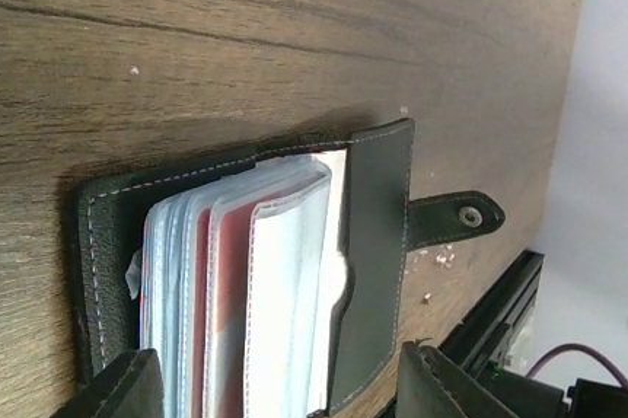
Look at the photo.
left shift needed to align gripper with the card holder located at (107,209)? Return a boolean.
True
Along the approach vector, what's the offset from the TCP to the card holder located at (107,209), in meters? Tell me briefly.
About 0.026 m along the axis.
